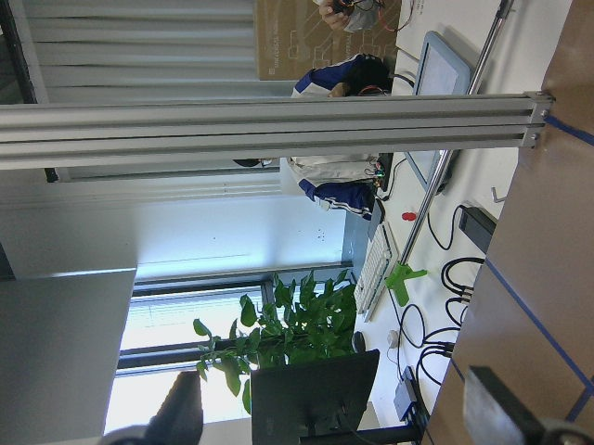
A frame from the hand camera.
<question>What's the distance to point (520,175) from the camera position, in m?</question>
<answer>That's 0.588 m.</answer>
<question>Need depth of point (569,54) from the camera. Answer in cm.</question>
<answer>Looks like 48.8 cm.</answer>
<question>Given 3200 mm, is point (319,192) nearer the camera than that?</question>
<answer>yes</answer>
